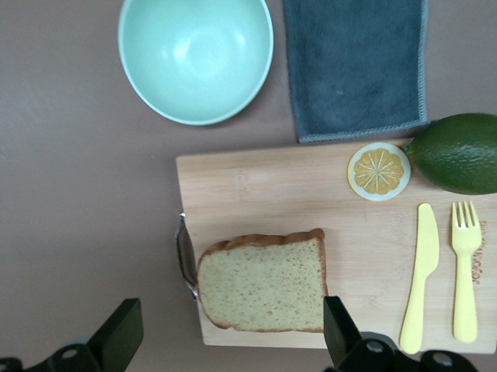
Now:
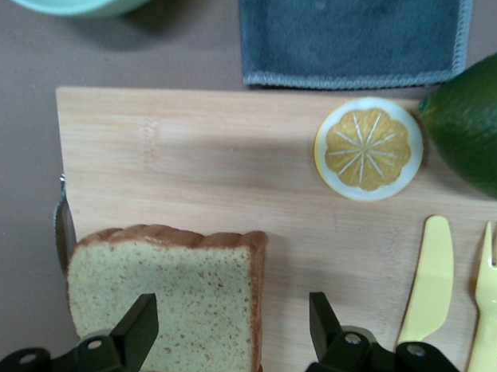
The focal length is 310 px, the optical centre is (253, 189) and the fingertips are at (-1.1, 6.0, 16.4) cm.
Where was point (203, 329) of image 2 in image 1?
[293, 294]
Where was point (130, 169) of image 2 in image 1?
[230, 202]
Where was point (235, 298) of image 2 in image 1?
[311, 271]
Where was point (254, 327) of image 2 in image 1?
[325, 287]
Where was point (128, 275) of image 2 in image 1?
[240, 268]
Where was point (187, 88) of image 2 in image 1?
[262, 148]
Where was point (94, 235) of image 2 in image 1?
[213, 247]
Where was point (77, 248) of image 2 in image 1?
[204, 257]
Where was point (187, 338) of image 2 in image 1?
[282, 302]
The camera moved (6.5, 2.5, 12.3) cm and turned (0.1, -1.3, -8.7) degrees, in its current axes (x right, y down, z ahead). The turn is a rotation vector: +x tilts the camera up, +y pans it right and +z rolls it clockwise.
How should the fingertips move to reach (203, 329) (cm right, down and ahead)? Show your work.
Match in image 1: (293, 294)
Lens distortion: small
Without the rotation = (293, 294) rotated by (-0.1, 1.3, 8.7) degrees = (284, 300)
Parallax in x = 284 − 203 = 81 px
Pixels from centre = 284 − 253 = 31 px
Depth = (focal length × move right − pixels from centre × move ahead) ÷ parallax = (310 × 6.5 − 31 × 12.3) ÷ 81 = (2015 − 381.3) ÷ 81 = 1633.7 ÷ 81 = 20.2 cm
Right of the camera = (x − centre x) × depth ÷ focal length = (203 − 253) × 20.2 ÷ 310 = -3.3 cm
Down from the camera = (y − centre y) × depth ÷ focal length = (329 − 189) × 20.2 ÷ 310 = 9.1 cm
From the fingertips = (right, down, depth) − fingertips = (-3.3, 9.1, 20.2) − (-1.1, 6.0, 16.4) = (-2.2, 3.1, 3.8) cm
If I closed now, would that point be between the fingertips? no
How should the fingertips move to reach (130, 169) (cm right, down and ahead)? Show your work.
Match in image 1: (230, 202)
Lens distortion: small
Without the rotation = (230, 202) rotated by (-0.1, 1.3, 8.7) degrees = (235, 199)
Parallax in x = 235 − 130 = 105 px
Pixels from centre = 235 − 253 = -18 px
Depth = (focal length × move right − pixels from centre × move ahead) ÷ parallax = (310 × 6.5 − (-18) × 12.3) ÷ 105 = (2015 − (-221.4)) ÷ 105 = 2236.4 ÷ 105 = 21.3 cm
Right of the camera = (x − centre x) × depth ÷ focal length = (130 − 253) × 21.3 ÷ 310 = -8.5 cm
Down from the camera = (y − centre y) × depth ÷ focal length = (169 − 189) × 21.3 ÷ 310 = -1.4 cm
From the fingertips = (right, down, depth) − fingertips = (-8.5, -1.4, 21.3) − (-1.1, 6.0, 16.4) = (-7.4, -7.4, 4.9) cm
If I closed now, would that point be between the fingertips? no
